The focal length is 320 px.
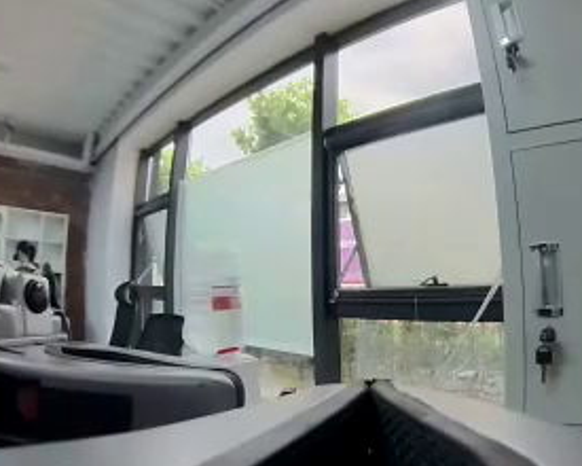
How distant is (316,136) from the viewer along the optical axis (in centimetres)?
160.6

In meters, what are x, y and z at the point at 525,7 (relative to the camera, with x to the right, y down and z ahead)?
(0.379, -0.396, 0.376)

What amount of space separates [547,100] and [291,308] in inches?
63.31

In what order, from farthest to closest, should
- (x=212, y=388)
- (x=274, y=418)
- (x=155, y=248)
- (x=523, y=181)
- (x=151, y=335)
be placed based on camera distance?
(x=155, y=248)
(x=151, y=335)
(x=523, y=181)
(x=212, y=388)
(x=274, y=418)

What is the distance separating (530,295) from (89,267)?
167.14 inches

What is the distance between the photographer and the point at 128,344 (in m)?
2.151

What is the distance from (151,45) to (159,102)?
473 mm

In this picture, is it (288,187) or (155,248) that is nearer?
(288,187)

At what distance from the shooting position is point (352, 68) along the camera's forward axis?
161.1 cm

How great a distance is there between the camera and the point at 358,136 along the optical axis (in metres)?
1.460

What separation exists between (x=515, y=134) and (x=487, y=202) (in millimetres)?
802

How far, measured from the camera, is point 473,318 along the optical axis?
102.2 centimetres

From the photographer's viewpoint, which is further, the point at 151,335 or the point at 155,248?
the point at 155,248

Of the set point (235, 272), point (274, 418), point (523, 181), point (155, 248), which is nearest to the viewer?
point (274, 418)

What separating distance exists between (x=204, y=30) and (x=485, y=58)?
6.779ft

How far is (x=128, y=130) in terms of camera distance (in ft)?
10.187

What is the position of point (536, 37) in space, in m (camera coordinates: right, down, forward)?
(0.381, -0.327, 0.366)

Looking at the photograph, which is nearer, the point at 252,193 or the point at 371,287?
the point at 371,287

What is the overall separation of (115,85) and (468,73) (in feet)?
9.595

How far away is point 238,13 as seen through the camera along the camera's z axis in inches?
66.32

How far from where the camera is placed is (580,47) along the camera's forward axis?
0.314 m

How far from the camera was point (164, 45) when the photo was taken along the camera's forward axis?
7.339ft

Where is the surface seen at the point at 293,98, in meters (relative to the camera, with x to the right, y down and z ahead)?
(-0.011, -0.834, 1.923)
